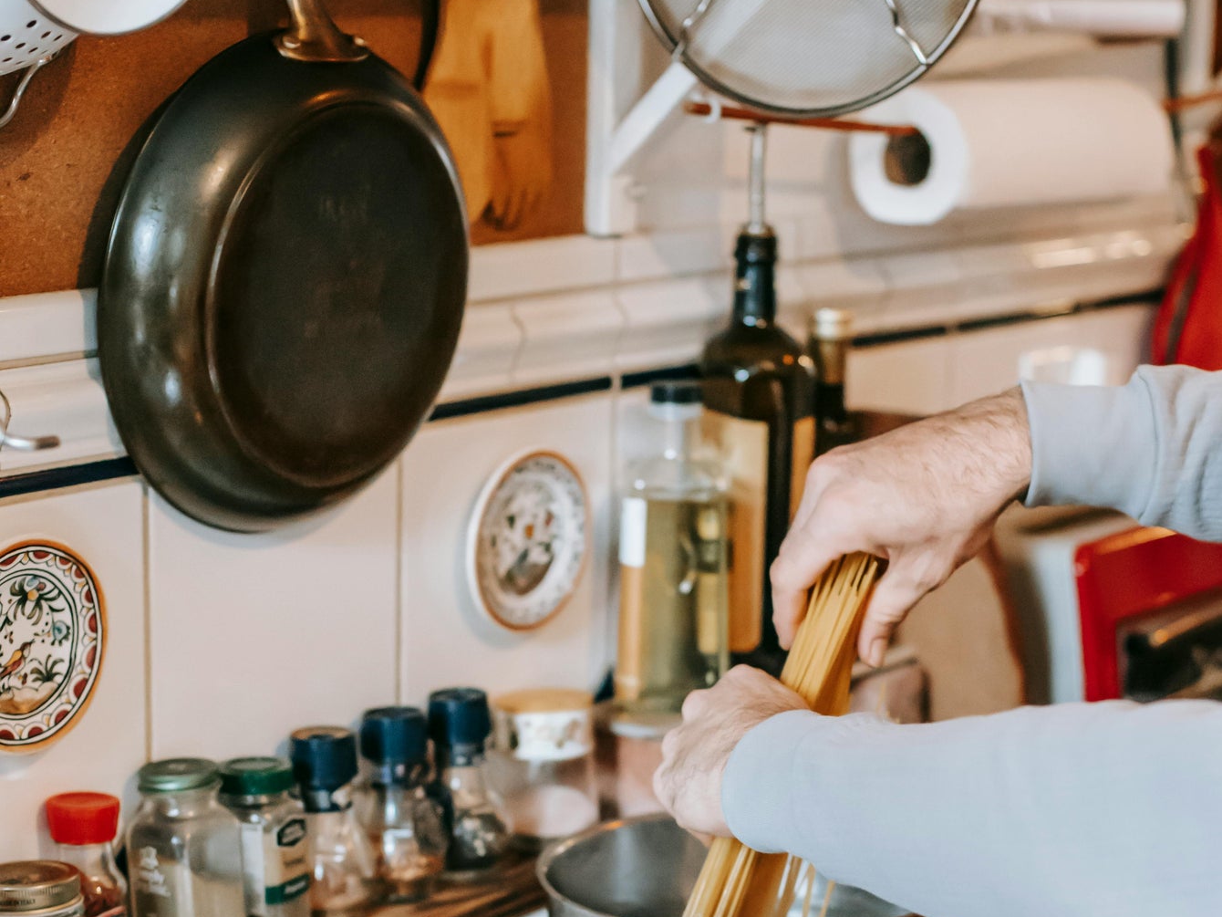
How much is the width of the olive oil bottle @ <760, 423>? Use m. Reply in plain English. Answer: Width-wise, the olive oil bottle @ <760, 423> comes in at 0.07 m.
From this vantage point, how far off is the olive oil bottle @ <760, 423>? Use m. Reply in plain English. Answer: From where the picture was taken, the olive oil bottle @ <760, 423> is about 2.02 m away.
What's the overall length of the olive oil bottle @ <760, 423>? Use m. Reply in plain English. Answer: The physical length of the olive oil bottle @ <760, 423> comes to roughly 0.34 m.
